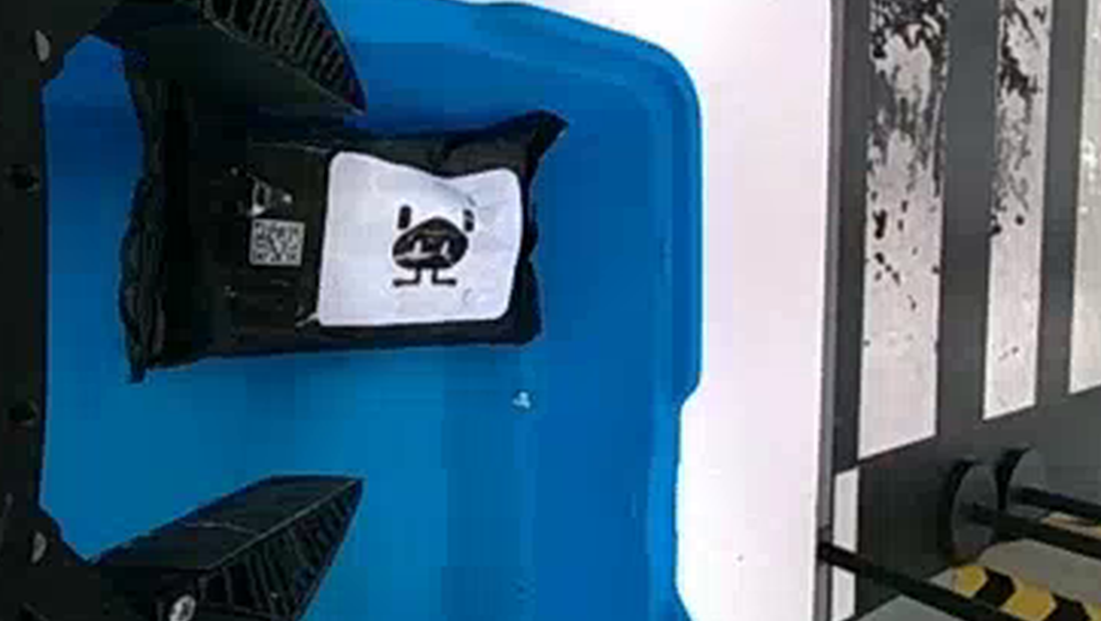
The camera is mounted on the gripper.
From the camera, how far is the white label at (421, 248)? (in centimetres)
~20.8 cm.
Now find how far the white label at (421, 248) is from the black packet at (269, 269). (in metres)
~0.044 m.
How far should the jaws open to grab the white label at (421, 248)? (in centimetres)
~6.2 cm.
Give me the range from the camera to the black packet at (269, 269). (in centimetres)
~18.7 cm.
